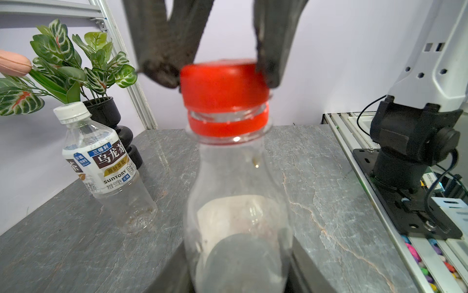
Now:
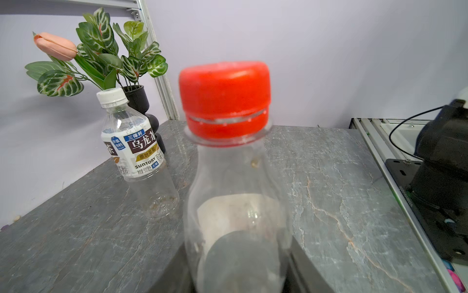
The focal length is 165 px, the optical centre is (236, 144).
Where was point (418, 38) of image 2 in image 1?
[371, 38]
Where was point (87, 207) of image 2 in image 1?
[57, 231]
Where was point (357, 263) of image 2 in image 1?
[329, 249]
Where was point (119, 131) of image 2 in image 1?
[82, 147]
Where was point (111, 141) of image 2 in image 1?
[74, 158]
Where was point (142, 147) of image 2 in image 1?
[109, 161]
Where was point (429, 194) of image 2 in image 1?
[387, 177]
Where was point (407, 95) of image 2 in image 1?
[368, 89]
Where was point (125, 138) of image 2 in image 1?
[89, 153]
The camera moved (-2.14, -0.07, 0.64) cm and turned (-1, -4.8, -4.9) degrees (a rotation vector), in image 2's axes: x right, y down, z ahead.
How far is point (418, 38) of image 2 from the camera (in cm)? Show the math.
Same point in image 1: (371, 38)
Lens distortion: small, but non-square pixels can throw off triangulation
Estimated depth ~ 41.3 cm
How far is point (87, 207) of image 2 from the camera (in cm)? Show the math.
Same point in image 1: (57, 231)
Lens distortion: small, but non-square pixels can throw off triangulation
Estimated depth ~ 34.3 cm
